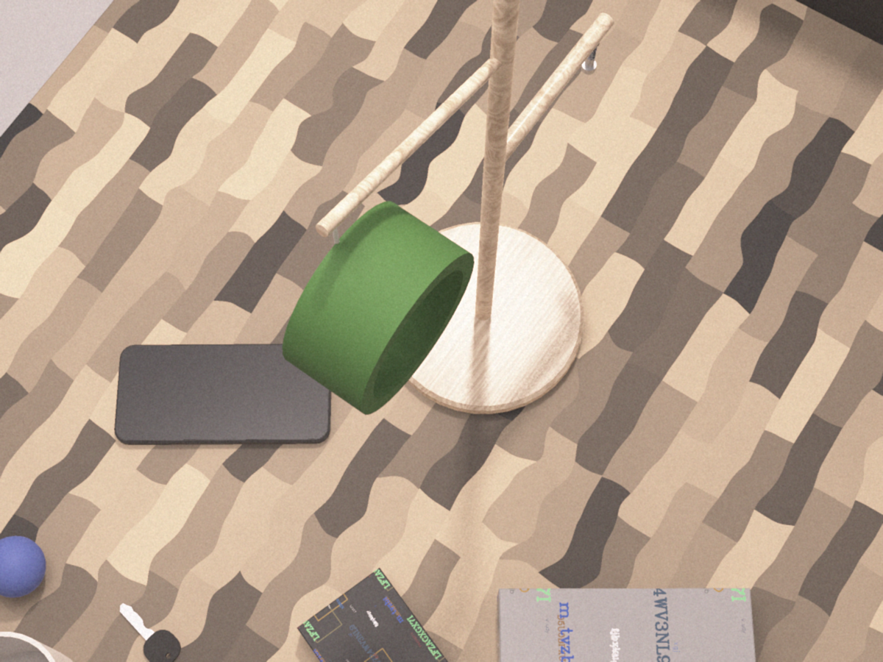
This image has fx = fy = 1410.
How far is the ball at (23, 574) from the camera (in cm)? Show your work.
Real size ≈ 4.0 cm
Endpoints: (23, 537), (23, 595)
Apparent size = 595 - 537 = 58 px
Distance from the camera = focal length * real size / apparent size = 1410 * 4.0 / 58 = 97.2 cm
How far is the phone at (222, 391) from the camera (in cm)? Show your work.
Real size ≈ 7.7 cm
Endpoints: (222, 344), (222, 444)
Apparent size = 444 - 344 = 100 px
Distance from the camera = focal length * real size / apparent size = 1410 * 7.7 / 100 = 108.6 cm
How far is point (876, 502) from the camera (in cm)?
102.6
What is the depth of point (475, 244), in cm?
108.1
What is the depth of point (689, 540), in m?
1.016
